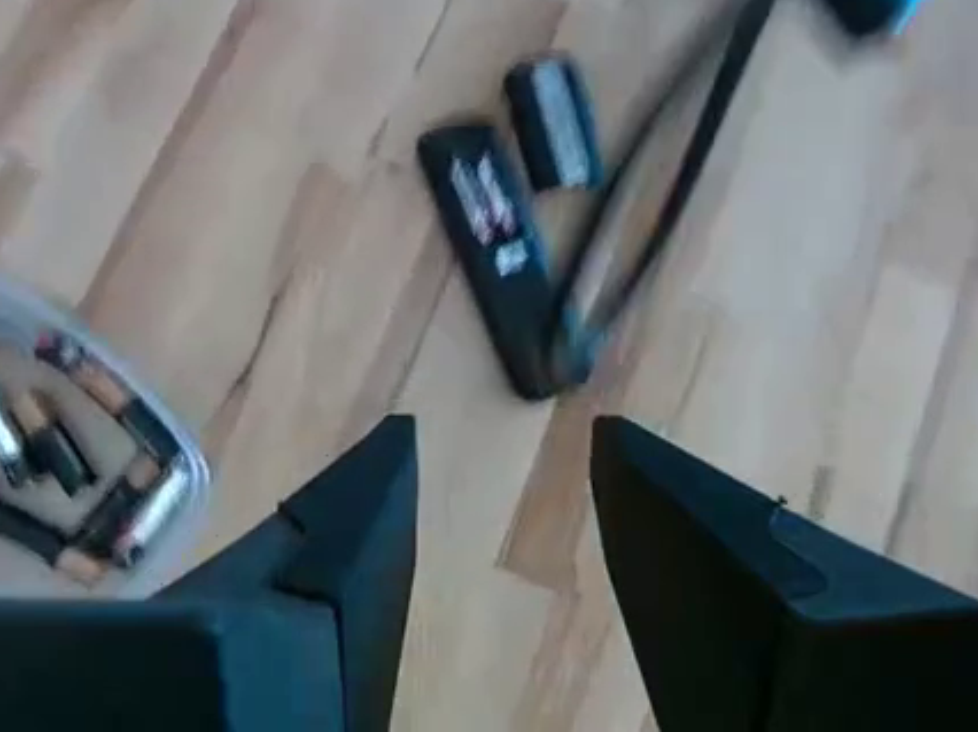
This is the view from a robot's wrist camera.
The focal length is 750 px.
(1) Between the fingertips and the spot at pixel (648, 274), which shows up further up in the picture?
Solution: the spot at pixel (648, 274)
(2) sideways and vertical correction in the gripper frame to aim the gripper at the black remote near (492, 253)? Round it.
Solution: 1 cm to the right / 3 cm down
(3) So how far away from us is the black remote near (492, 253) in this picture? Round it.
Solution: 34 cm
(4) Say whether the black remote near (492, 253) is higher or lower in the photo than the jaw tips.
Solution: higher
